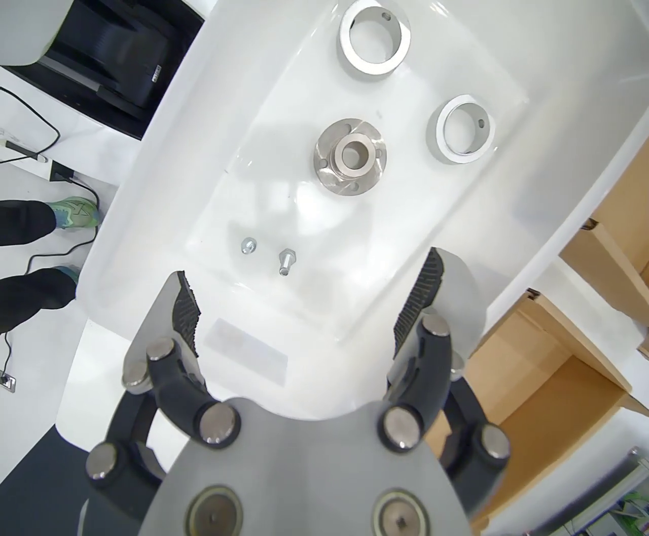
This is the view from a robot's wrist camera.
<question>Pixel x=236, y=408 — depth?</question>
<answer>About 6.0 cm</answer>
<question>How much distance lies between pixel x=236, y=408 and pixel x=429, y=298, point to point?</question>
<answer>About 7.3 cm</answer>
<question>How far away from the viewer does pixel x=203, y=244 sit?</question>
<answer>About 21.2 cm</answer>
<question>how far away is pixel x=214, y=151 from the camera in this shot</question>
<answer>About 18.9 cm</answer>
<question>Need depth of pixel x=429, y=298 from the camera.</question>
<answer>About 9.1 cm</answer>
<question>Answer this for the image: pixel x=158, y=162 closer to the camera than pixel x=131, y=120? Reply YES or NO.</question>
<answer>YES</answer>
